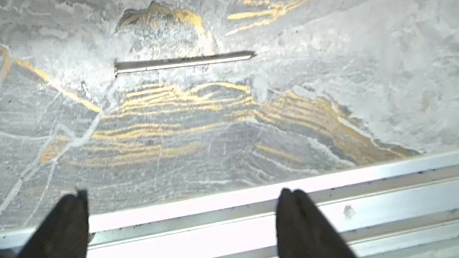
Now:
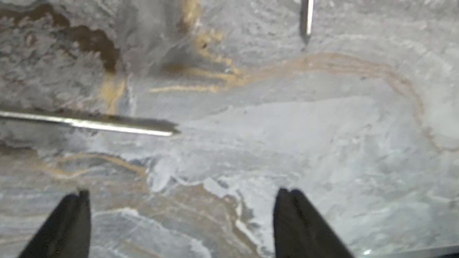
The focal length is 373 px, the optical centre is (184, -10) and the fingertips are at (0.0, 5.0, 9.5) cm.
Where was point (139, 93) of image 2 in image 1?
[221, 37]
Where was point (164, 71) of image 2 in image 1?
[230, 20]
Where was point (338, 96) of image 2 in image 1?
[367, 0]
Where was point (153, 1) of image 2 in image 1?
out of view
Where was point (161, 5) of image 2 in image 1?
out of view
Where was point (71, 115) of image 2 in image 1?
[190, 60]
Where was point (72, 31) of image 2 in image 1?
[172, 13]
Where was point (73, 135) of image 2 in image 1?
[195, 73]
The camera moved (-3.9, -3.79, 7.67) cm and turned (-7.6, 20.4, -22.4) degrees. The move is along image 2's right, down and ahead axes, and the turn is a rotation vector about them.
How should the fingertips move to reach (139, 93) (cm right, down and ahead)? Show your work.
In image 1: (221, 37)
Lens distortion: small
With the camera's turn undone = (221, 37) rotated by (7.6, -20.4, 22.4) degrees = (78, -27)
Disparity in y = -27 - 93 = -120 px
Pixels from centre = -27 - (-10) = -17 px
Depth = (focal length * move down - pixels from centre * move ahead) / disparity = (373 * (-3.79) - (-17) * 7.67) / (-120) = (-1413.67 - (-130.39)) / (-120) = -1283.28 / (-120) = 10.7 cm
Right of the camera ≈ -1.3 cm
Down from the camera ≈ 2.8 cm
Offset = (right, down, depth) - fingertips = (-1.3, 2.8, 10.7) - (0.0, 5.0, 9.5) = (-1.3, -2.2, 1.2) cm
Would closing now pinch that exact spot? no
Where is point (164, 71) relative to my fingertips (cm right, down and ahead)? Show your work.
In image 1: (230, 20)
Lens distortion: small
With the camera's turn undone = (230, 20) rotated by (7.6, -20.4, 22.4) degrees = (93, -39)
Disparity in y = -39 - 71 = -110 px
Pixels from centre = -39 - (-10) = -29 px
Depth = (focal length * move down - pixels from centre * move ahead) / disparity = (373 * (-3.79) - (-29) * 7.67) / (-110) = (-1413.67 - (-222.43)) / (-110) = -1191.24 / (-110) = 10.8 cm
Right of the camera = (x - centre x) * depth / focal length = (164 - 184) * 10.8 / 373 = -0.6 cm
Down from the camera = (y - centre y) * depth / focal length = (71 - (-10)) * 10.8 / 373 = 2.3 cm
Offset = (right, down, depth) - fingertips = (-0.6, 2.3, 10.8) - (0.0, 5.0, 9.5) = (-0.6, -2.7, 1.3) cm
Would closing now pinch that exact spot? no
